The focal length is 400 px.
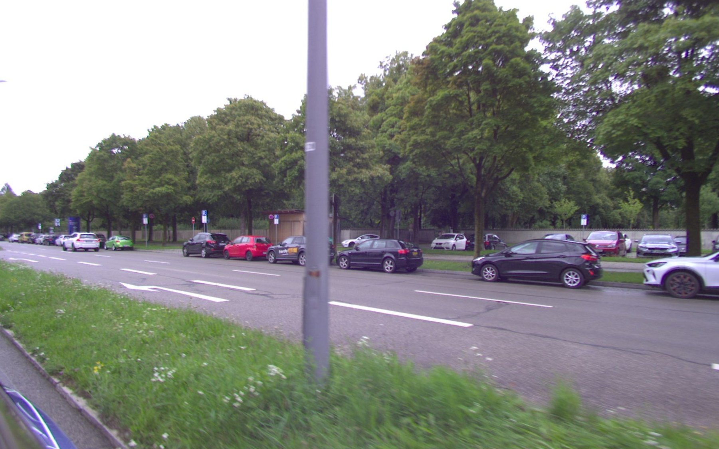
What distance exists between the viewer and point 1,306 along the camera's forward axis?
21.9 feet

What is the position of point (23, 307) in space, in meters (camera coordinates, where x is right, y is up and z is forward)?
(-5.62, -1.36, 6.65)

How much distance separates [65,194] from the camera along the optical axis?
52028 mm

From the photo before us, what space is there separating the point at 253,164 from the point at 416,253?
1787cm

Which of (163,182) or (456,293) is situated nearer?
(456,293)

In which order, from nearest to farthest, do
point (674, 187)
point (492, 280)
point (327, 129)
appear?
point (327, 129), point (492, 280), point (674, 187)

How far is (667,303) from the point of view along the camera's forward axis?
9.21 metres

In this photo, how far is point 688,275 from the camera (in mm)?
10093

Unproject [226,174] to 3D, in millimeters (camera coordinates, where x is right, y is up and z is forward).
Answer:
(-8983, 3270, 26864)

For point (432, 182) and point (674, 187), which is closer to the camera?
point (432, 182)

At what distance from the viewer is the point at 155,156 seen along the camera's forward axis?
3924 centimetres

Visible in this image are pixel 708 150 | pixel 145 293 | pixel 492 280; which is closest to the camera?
pixel 145 293

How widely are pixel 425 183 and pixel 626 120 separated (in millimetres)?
14450

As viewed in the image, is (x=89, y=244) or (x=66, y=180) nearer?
(x=89, y=244)

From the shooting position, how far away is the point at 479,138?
47.7 feet

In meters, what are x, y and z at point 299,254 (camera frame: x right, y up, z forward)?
(-3.04, -1.46, 20.04)

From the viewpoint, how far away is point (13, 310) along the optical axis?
6.63m

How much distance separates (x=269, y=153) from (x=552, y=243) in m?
20.0

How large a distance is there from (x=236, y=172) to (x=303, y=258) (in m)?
9.94

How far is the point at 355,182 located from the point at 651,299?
1348 centimetres

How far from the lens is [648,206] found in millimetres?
45366

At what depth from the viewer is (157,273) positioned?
608 inches

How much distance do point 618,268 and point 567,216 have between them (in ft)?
94.6
